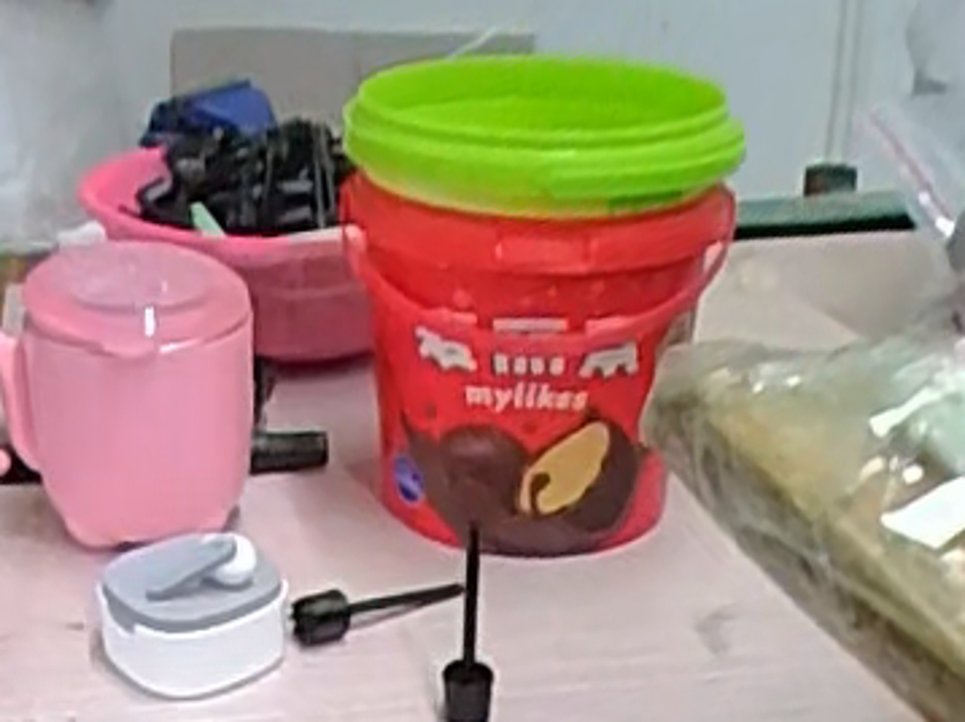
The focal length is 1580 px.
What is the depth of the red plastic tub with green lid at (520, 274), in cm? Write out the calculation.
Edges: (542, 56), (542, 556)
Physical size ≈ 18.3 cm
Size in the image = 556 - 56 = 500 px
Depth = focal length × physical size / size in the image = 1580 × 18.3 / 500 = 57.8 cm
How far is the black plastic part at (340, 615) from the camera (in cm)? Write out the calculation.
Edges: (292, 626), (462, 583)
Physical size ≈ 5.8 cm
Size in the image = √((462 - 292)² + (626 - 583)²) = 175 px
Depth = focal length × physical size / size in the image = 1580 × 5.8 / 175 = 52.4 cm
